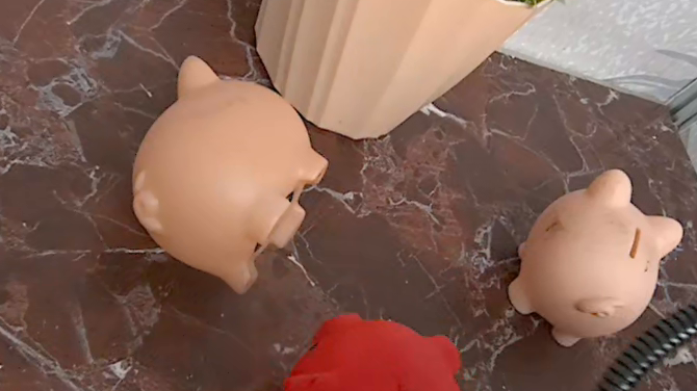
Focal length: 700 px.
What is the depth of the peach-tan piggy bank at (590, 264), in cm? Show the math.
Actual size ≈ 11.0 cm
Edge pixels: (547, 321), (635, 207)
Apparent size = √((635 − 547)² + (321 − 207)²) = 144 px
Depth = focal length × actual size ÷ apparent size = 700 × 11.0 ÷ 144 = 53.5 cm
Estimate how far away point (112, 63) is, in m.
0.514
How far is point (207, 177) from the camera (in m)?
0.395
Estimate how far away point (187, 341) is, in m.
0.440
